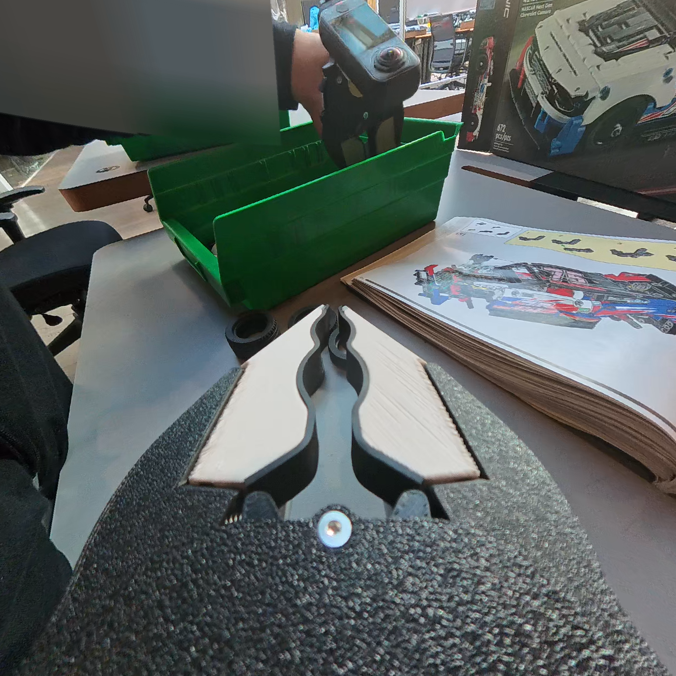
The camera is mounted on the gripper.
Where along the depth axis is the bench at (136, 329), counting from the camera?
29.9cm
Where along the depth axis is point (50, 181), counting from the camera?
358.9cm
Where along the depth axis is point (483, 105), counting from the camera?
50.2cm
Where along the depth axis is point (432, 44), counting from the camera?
404.1cm
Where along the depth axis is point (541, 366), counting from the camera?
17.0cm
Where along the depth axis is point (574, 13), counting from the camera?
35.8cm
